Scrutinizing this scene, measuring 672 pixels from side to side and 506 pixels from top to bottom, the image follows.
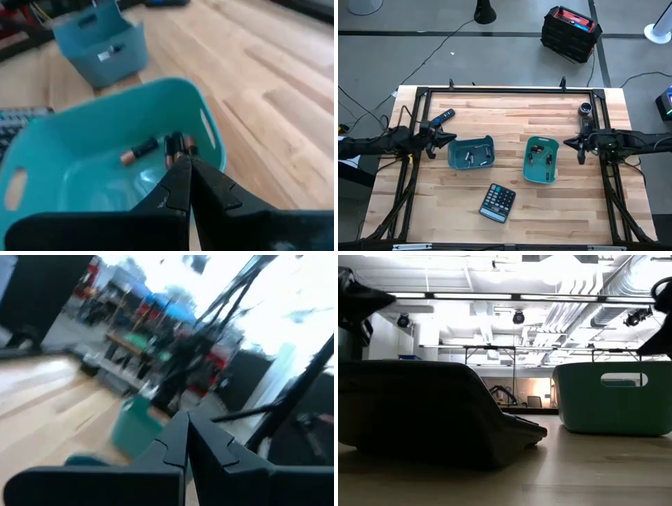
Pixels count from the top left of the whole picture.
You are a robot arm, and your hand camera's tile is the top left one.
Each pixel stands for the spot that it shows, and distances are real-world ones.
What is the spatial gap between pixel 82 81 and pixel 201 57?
0.783 feet

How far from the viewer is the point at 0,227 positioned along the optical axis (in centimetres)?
19.0

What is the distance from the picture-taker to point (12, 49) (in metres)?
0.65

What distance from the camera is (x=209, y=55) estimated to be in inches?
15.93

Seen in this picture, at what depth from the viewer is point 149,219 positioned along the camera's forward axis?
1.35 inches

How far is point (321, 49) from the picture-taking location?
13.32 inches

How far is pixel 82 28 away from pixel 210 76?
330 mm

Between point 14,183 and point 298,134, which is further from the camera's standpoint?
point 14,183

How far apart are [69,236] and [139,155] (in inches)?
9.69

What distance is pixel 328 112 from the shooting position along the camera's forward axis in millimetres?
263

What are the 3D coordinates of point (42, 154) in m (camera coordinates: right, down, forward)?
(-0.146, 0.034, 0.266)

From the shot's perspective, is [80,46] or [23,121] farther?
[80,46]

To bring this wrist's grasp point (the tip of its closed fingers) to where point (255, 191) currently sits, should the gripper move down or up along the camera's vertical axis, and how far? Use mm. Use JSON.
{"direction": "down", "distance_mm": 47}

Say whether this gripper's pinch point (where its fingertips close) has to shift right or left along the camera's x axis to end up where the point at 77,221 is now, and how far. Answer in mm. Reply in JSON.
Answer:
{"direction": "left", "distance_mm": 26}

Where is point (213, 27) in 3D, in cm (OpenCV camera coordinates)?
(9.8, -20.3, 46.8)

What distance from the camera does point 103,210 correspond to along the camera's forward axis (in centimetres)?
25.2

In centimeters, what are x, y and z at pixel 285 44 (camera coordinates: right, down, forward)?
(19.6, -13.4, 36.9)

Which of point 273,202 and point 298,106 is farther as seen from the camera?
point 298,106

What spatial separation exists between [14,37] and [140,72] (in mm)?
535

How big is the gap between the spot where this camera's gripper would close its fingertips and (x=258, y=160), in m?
0.16

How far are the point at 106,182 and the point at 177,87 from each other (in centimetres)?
14.2

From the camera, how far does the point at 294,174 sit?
22.6cm

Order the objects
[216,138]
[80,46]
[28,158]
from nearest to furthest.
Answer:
1. [216,138]
2. [28,158]
3. [80,46]

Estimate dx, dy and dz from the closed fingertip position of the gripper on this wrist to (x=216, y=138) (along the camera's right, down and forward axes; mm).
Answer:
(30, -8, 80)

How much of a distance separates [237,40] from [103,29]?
11.97 inches

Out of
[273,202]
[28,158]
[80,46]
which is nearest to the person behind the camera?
[273,202]

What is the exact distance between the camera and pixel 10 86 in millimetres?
528
